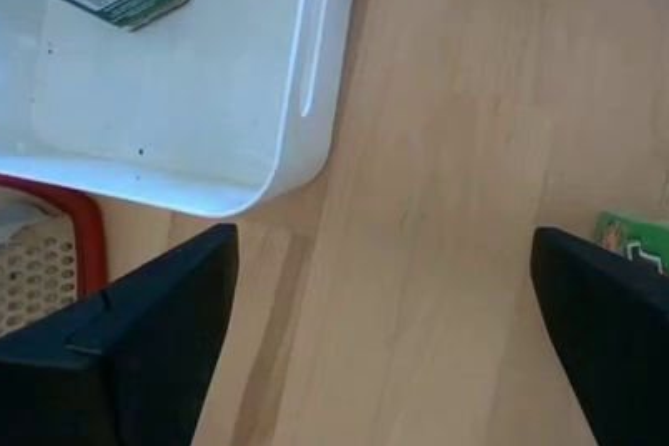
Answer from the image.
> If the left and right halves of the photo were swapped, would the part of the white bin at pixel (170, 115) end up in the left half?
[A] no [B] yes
A
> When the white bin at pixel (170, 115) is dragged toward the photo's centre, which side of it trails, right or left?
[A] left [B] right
A
